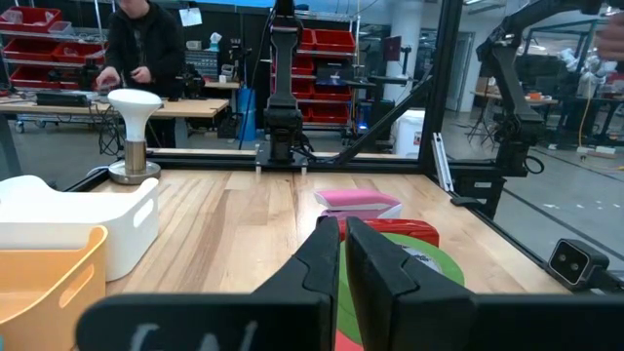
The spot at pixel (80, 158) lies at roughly 2.9 meters from the camera.
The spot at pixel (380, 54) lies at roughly 3.9 meters from the camera.
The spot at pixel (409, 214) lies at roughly 0.6 meters from the camera.
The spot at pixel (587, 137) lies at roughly 4.2 meters from the camera.
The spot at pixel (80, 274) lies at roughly 0.3 meters from the camera.
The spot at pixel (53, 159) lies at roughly 2.8 meters from the camera.
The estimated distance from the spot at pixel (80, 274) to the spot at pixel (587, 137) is 5.5 meters.
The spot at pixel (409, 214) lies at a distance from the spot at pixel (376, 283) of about 0.5 meters.
